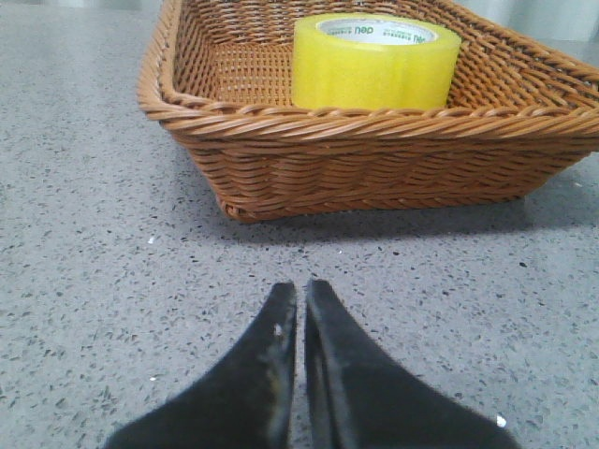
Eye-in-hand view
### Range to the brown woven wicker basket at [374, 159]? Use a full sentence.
The z-distance from the camera to the brown woven wicker basket at [374, 159] is 0.204 m.

